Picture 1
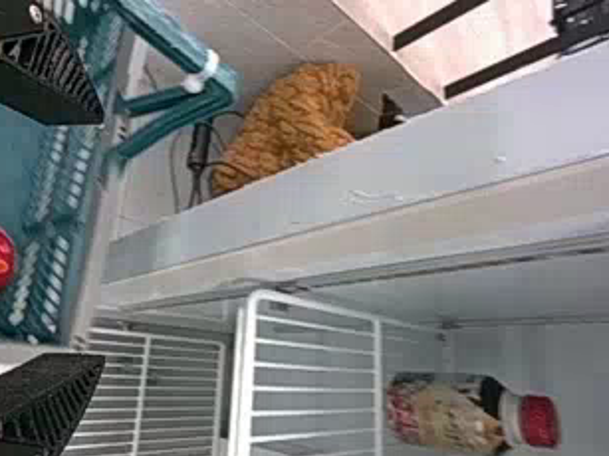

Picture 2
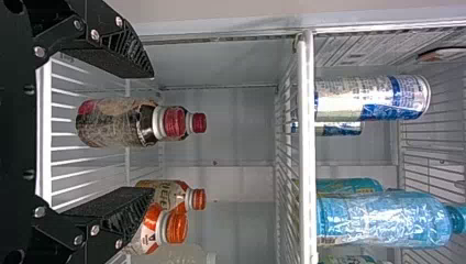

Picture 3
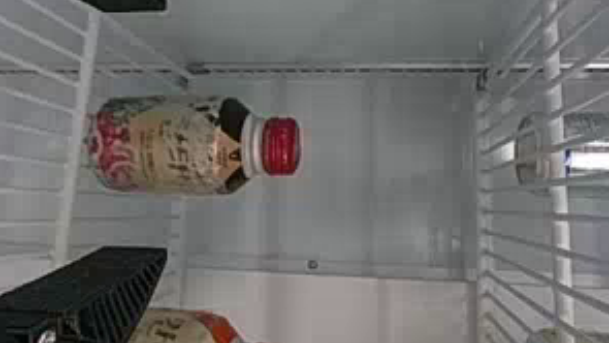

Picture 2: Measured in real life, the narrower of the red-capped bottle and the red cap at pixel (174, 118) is the red cap.
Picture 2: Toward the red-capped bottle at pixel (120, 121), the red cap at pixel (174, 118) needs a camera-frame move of 6.0 cm to the left, 0.5 cm down and 1.5 cm back.
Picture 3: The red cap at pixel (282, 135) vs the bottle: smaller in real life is the red cap.
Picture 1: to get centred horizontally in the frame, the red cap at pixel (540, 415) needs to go left.
